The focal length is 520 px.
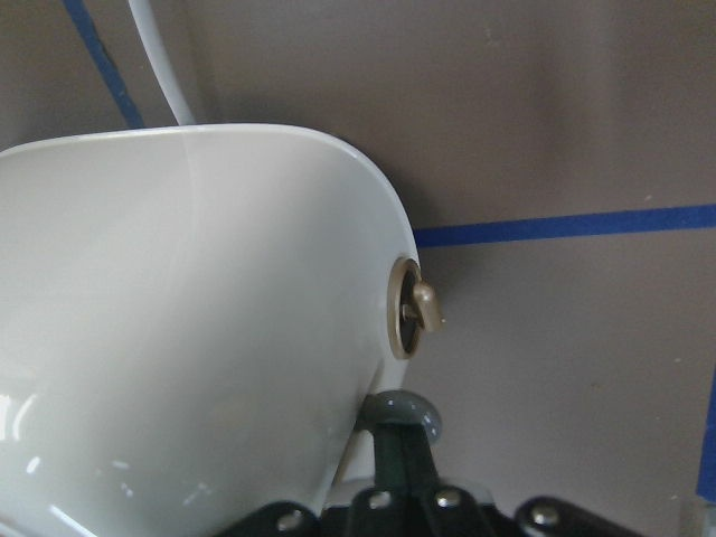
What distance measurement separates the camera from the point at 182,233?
15.0 centimetres

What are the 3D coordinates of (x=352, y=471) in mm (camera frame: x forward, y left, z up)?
(161, 4, -64)

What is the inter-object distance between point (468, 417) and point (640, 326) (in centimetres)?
11.2

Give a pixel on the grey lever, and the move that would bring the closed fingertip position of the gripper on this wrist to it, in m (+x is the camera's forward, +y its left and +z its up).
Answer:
(402,415), offset (-0.002, -0.001, 0.014)

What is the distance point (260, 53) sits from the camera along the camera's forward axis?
200mm

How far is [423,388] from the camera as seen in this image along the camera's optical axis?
0.962 ft

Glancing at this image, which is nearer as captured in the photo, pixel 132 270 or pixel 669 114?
pixel 132 270

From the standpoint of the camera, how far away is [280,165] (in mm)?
176

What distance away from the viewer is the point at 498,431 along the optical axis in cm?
29.7

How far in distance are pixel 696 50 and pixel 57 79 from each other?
257mm

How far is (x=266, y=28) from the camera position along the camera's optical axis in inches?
7.61

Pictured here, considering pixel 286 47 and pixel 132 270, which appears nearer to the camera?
pixel 132 270

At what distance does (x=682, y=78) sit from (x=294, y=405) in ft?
0.513

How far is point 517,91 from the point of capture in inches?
7.13

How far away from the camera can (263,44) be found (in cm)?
19.7

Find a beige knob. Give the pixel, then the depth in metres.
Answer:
[422,312], 0.194 metres

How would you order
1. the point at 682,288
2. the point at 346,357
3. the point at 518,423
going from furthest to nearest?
1. the point at 518,423
2. the point at 682,288
3. the point at 346,357

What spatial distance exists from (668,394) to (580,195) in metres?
0.117

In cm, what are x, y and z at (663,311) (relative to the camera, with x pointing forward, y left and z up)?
(21.8, -12.6, -2.0)
